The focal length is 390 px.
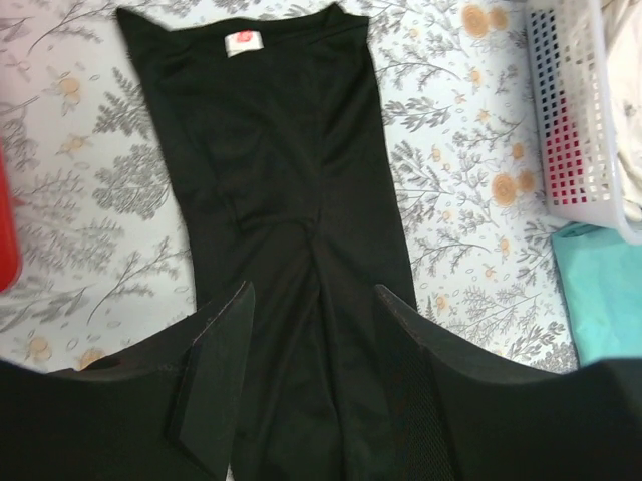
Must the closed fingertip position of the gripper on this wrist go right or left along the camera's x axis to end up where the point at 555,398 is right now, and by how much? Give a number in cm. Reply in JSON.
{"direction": "right", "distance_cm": 2.7}

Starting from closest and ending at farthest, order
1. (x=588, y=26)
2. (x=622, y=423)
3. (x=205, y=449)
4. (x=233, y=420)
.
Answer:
1. (x=622, y=423)
2. (x=205, y=449)
3. (x=233, y=420)
4. (x=588, y=26)

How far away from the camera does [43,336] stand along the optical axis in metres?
0.283

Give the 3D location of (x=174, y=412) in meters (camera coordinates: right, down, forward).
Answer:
(-0.025, 0.030, 0.069)

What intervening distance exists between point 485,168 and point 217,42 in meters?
0.321

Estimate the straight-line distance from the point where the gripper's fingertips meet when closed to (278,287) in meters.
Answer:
0.201

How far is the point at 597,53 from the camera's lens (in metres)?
0.388

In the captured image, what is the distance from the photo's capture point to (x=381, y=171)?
39.5cm

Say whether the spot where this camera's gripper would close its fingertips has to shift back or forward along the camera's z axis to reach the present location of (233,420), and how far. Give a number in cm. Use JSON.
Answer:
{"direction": "back", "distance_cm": 3.1}

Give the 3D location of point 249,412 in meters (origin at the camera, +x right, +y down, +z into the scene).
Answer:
(-0.054, 0.143, 0.333)

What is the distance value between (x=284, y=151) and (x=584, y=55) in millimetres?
331

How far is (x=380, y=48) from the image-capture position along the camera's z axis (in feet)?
1.333

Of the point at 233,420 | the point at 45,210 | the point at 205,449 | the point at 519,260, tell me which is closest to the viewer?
the point at 205,449

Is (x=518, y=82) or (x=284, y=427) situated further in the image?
(x=518, y=82)

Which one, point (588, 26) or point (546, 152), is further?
point (546, 152)

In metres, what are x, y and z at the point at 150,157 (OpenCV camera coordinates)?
(-0.130, -0.070, 0.315)

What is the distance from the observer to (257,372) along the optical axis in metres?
0.337

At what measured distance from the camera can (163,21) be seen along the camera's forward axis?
0.322 meters

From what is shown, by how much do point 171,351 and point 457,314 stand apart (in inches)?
15.99

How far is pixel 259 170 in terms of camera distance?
0.345 meters

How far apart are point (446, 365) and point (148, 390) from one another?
0.052 m

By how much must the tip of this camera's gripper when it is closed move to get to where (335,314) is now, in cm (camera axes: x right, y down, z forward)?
(2.2, 4.7, 21.9)

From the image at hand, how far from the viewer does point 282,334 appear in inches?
13.68

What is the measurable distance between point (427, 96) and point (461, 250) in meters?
0.174

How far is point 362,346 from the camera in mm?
379

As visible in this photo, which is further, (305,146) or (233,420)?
(305,146)

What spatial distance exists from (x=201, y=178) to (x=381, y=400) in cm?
27.0
